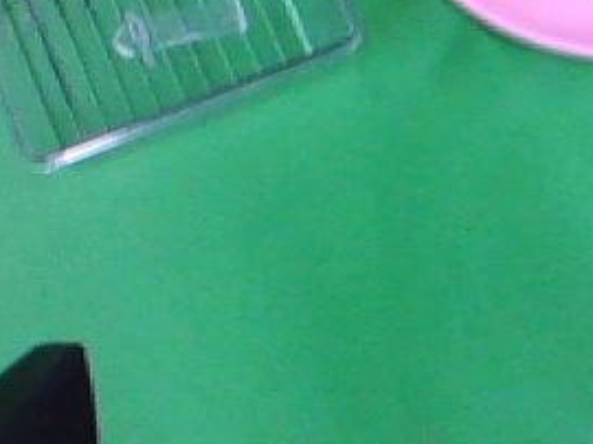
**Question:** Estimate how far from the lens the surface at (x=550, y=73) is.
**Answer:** 44 cm

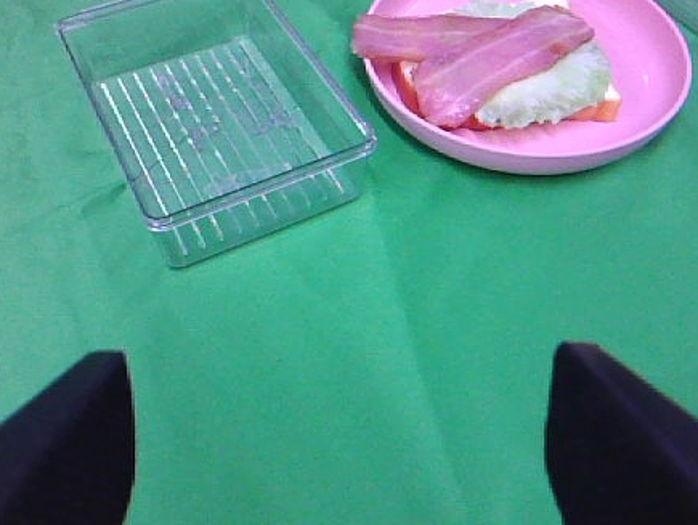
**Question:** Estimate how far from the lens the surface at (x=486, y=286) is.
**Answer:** 43 cm

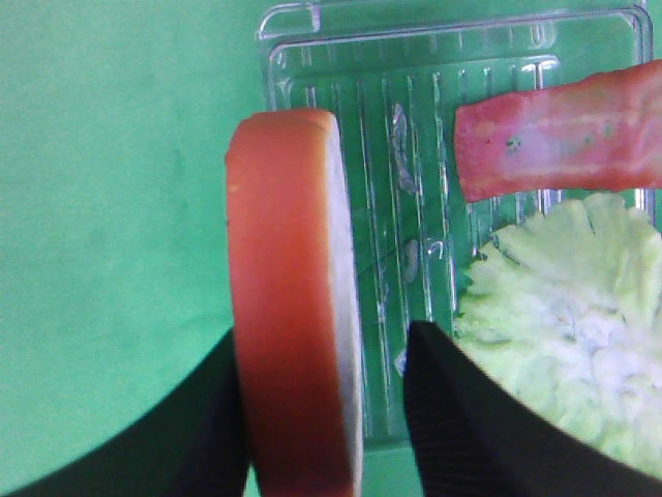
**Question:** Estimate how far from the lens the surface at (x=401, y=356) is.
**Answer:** 23 cm

